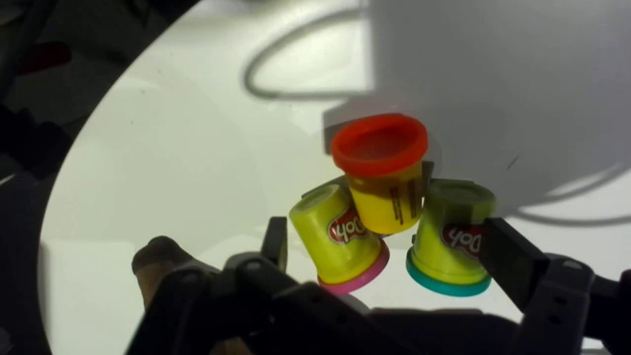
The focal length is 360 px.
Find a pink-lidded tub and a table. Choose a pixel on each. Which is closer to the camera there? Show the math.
Pink-lidded tub: at (328, 246), depth ≈ 21.7 cm
Table: at (197, 162), depth ≈ 24.9 cm
Comparison: 21.7 < 24.9
Closer to the camera: pink-lidded tub
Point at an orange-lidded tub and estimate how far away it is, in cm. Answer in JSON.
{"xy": [386, 197], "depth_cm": 19.1}
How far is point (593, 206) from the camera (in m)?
0.223
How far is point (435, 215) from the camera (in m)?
0.203
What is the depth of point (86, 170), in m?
0.268
